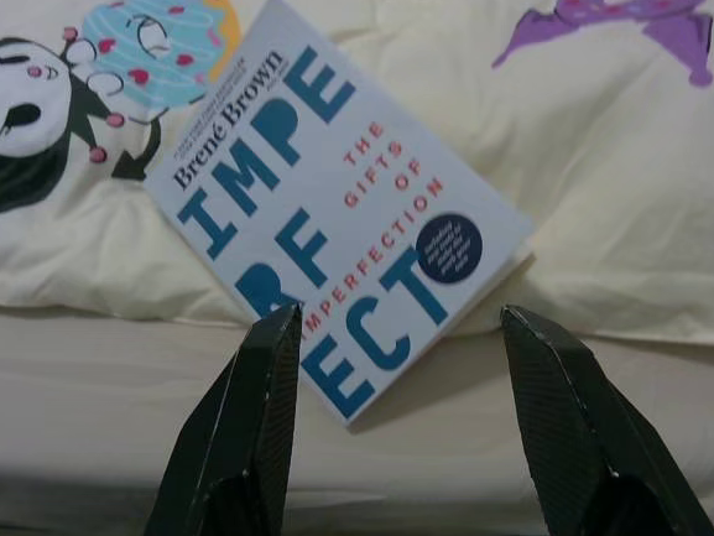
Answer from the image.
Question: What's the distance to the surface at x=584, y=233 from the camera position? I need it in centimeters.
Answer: ~26.4 cm

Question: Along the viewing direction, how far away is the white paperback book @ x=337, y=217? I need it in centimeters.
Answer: ~26.3 cm

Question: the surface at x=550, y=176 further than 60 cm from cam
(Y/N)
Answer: N

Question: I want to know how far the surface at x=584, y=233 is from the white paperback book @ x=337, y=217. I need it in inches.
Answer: ~5.1 in

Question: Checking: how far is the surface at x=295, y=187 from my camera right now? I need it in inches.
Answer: ~10.8 in

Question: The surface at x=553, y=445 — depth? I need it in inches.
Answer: ~3.3 in

